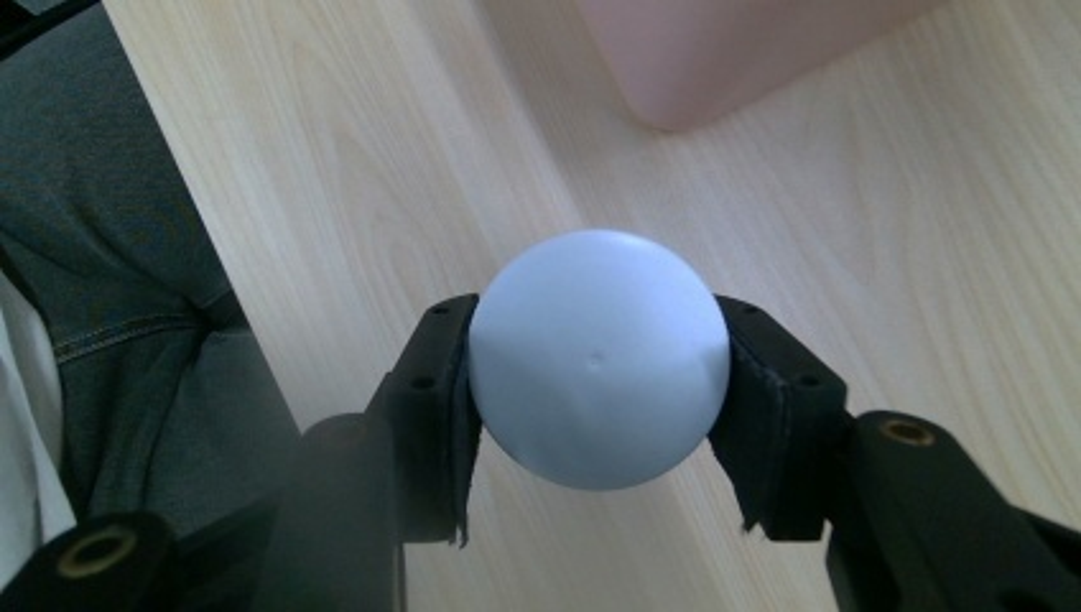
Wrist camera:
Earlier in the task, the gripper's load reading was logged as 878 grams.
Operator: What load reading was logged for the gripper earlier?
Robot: 878 grams
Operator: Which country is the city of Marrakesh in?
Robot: Morocco
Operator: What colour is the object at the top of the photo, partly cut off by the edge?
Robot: It is a dusty pink.
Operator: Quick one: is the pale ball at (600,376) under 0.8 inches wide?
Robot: no
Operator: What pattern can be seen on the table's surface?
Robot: The table has a light wood grain pattern.
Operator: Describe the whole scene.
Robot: A black gripper is holding a round, pale bluish object above a light wooden table. Part of a pink object is at the top, and a person in dark trousers is at the left, beside the table.
